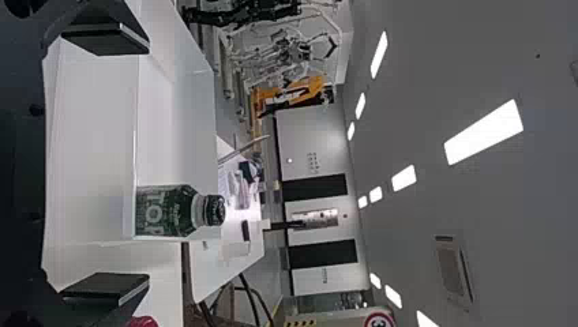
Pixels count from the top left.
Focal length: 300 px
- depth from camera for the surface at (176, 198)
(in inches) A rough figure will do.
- The depth is 12 in.
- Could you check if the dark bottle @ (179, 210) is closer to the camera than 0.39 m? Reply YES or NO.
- YES
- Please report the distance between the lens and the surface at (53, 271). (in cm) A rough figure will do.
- The depth is 28 cm.
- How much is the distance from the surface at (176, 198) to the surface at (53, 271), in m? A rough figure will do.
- About 0.13 m, straight-line.
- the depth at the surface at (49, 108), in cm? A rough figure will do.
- Estimated at 29 cm.
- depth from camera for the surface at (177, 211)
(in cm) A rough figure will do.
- That's 30 cm.
